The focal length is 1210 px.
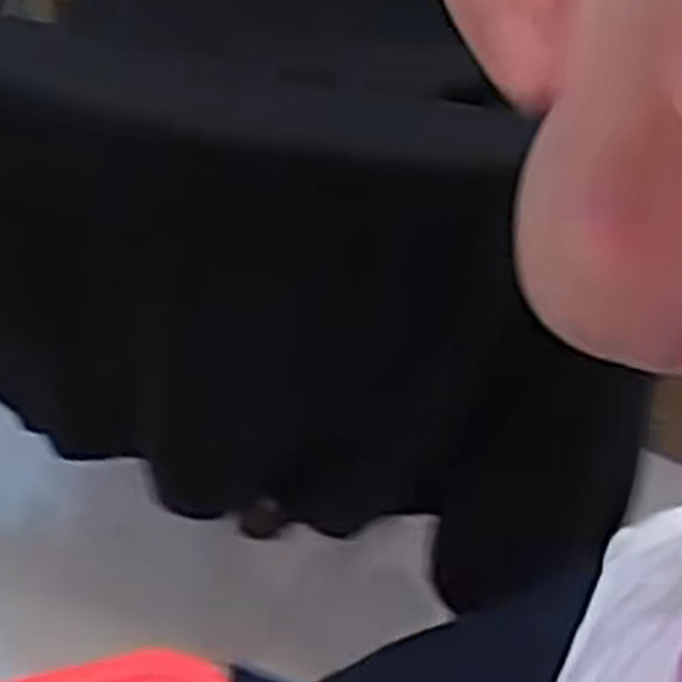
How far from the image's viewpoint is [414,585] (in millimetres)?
1448

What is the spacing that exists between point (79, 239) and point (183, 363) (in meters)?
0.136

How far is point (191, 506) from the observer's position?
1.011m

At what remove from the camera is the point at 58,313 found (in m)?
0.908

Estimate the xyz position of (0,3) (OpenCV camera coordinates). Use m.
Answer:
(-0.450, -0.445, 1.581)

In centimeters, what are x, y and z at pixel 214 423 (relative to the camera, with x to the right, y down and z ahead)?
(-10.2, 6.7, 97.2)

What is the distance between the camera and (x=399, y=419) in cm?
97.7

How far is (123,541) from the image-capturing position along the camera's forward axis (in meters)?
1.459

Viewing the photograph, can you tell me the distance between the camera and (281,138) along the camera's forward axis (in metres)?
0.586

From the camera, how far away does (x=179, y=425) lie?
0.970 meters

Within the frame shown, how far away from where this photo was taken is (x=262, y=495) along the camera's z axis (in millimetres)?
1008

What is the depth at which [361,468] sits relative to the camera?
3.271 ft

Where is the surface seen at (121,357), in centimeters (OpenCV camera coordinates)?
(-17.2, 1.3, 94.0)
